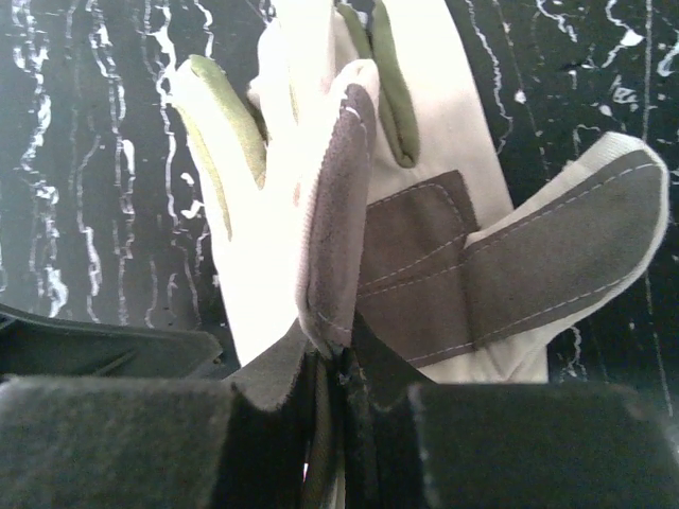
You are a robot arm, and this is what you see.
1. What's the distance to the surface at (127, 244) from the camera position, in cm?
28.6 cm
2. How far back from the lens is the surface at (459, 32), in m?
0.179 m
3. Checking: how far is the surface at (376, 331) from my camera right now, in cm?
17.7 cm
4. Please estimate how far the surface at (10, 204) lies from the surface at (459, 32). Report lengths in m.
0.401 m
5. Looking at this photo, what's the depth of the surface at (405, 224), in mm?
175 mm
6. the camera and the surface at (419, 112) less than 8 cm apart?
no
